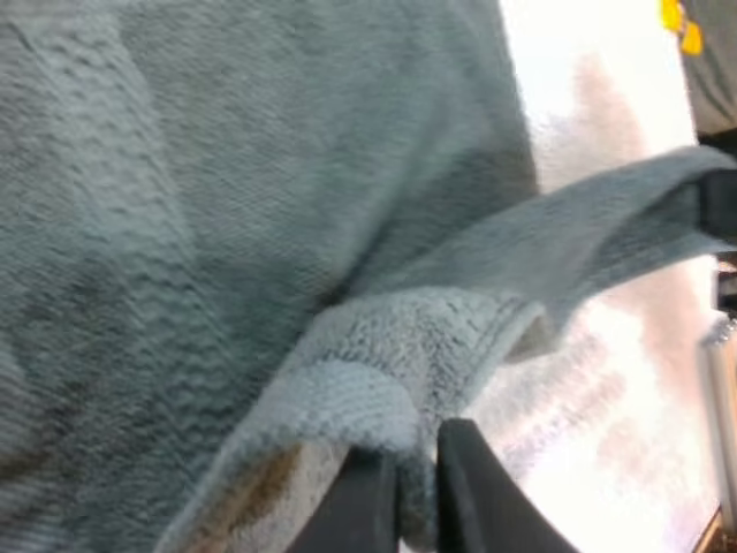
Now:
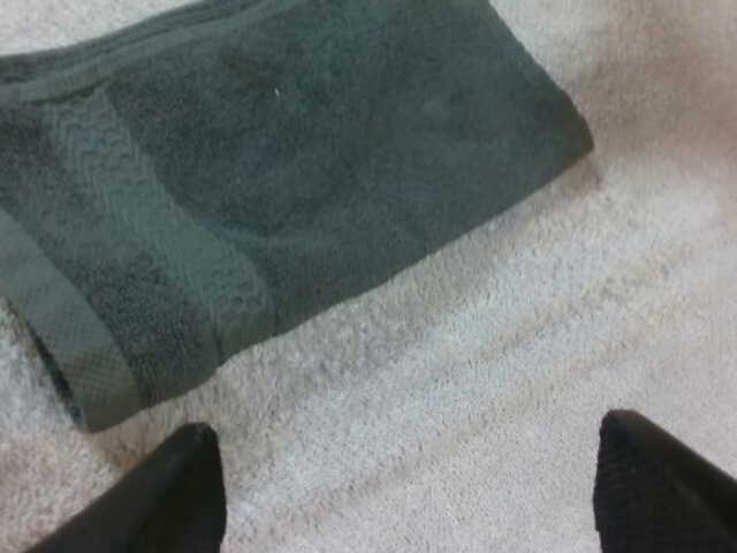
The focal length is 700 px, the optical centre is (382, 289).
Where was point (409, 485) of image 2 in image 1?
out of view
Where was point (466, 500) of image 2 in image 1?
out of view
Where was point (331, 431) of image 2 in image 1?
out of view
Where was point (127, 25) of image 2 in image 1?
out of view
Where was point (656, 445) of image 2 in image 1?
on the gripper
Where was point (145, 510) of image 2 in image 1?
on the gripper
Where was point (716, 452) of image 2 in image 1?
out of view
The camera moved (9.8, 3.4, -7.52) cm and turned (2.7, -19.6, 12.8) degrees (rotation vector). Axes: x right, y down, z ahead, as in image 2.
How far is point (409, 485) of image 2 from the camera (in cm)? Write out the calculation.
In image 1: out of view, so can't triangulate
Estimated depth ~ 28.5 cm
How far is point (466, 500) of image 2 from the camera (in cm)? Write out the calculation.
In image 1: out of view, so can't triangulate
Estimated depth ~ 29.6 cm
